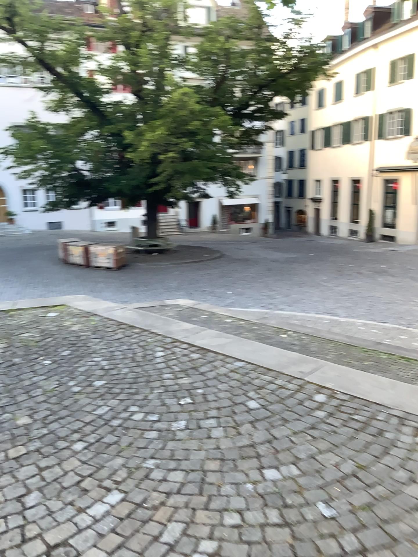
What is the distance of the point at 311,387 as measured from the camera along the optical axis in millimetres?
2826

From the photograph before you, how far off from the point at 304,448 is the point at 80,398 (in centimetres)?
137

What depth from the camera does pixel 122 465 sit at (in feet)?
6.96

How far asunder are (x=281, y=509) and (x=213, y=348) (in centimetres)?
172

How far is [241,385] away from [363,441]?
33.8 inches

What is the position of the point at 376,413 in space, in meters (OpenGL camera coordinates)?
(0.91, -0.76, -2.50)

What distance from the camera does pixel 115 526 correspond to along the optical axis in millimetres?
1733

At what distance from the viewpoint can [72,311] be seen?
15.2 feet

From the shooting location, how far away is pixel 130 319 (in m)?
4.23

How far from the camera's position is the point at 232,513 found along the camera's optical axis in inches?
70.0

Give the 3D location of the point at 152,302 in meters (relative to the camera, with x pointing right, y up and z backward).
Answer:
(-0.59, -0.32, -4.89)

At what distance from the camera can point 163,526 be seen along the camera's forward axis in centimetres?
172

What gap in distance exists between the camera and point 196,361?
3.28 metres

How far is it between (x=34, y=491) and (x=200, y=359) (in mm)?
1548

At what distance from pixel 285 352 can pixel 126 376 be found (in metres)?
1.15

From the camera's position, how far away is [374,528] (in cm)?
166

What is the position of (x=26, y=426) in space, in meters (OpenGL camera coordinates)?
(-0.98, -0.83, -2.50)

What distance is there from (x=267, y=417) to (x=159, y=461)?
0.66 meters
